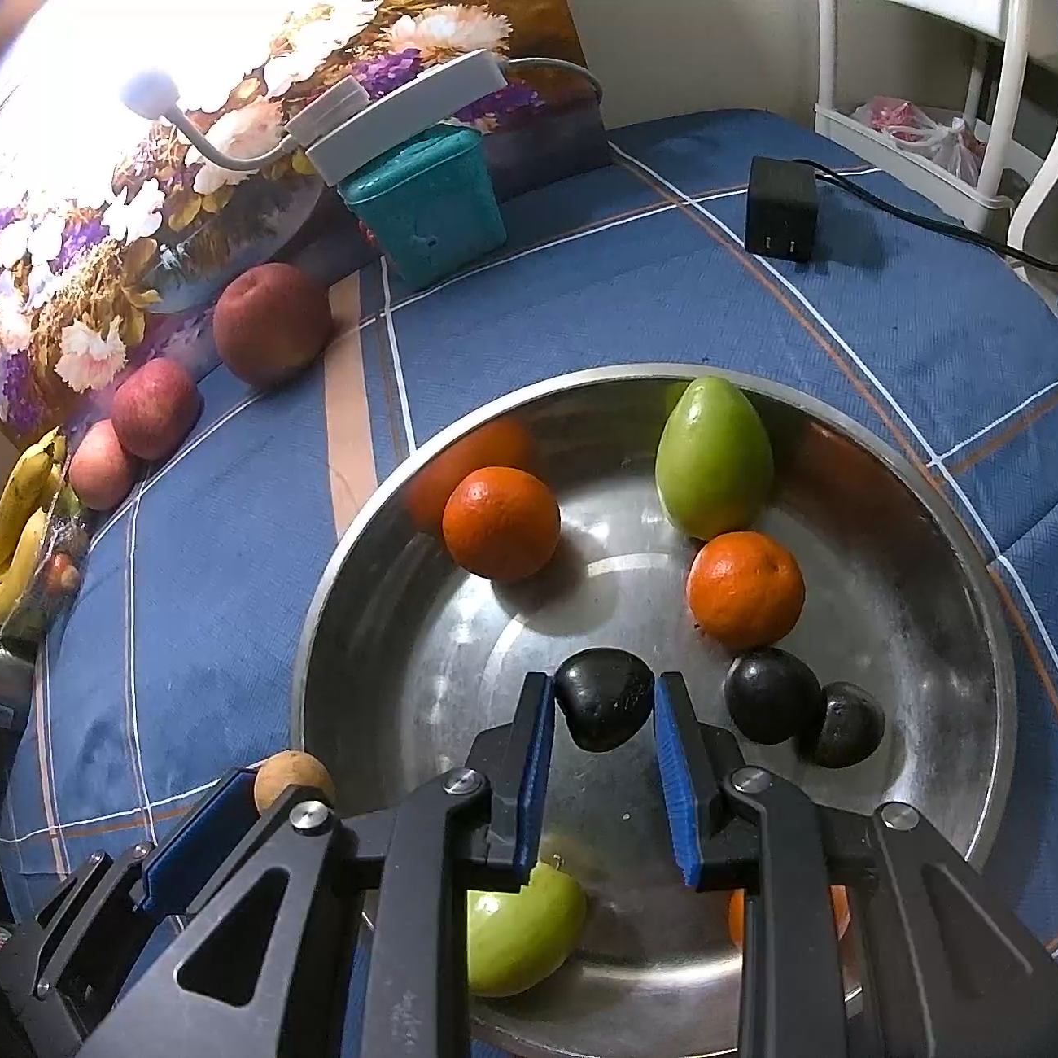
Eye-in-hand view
**Question:** In image coordinates where y increases downward, which object has the smaller y value: the black fruit located at [604, 708] or the green apple located at [520, 928]?
**Answer:** the black fruit

**Question:** Which is nearer to bumping into the bottom border of the picture: the green pear-shaped fruit located at [714, 469] or the black fruit located at [604, 708]?
**Answer:** the black fruit

**Question:** Suppose the image is cut in two down the middle and only the right piece is saved. Is the green pear-shaped fruit located at [714, 469] in the saved piece?
**Answer:** yes

**Question:** Someone sees this photo directly on a screen. Which half, left or right, should they look at to find the green pear-shaped fruit located at [714, 469]?
**Answer:** right

